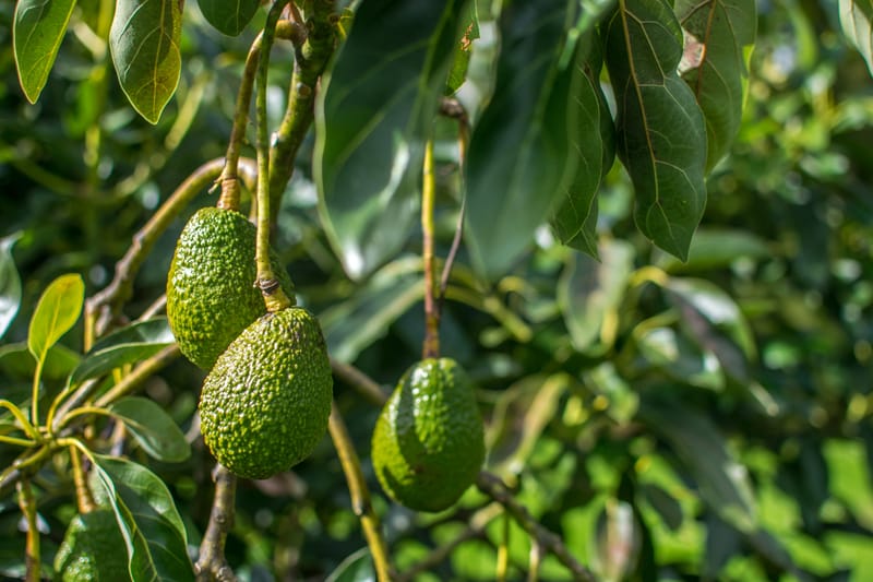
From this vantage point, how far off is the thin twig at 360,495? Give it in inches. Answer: 35.4
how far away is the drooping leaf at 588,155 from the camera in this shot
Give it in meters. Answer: 0.753
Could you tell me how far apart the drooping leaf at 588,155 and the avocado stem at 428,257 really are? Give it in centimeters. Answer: 16.6
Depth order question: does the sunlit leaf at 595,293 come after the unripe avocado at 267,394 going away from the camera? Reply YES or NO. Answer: YES
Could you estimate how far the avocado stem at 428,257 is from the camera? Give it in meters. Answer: 0.890
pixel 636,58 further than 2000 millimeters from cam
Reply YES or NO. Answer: NO
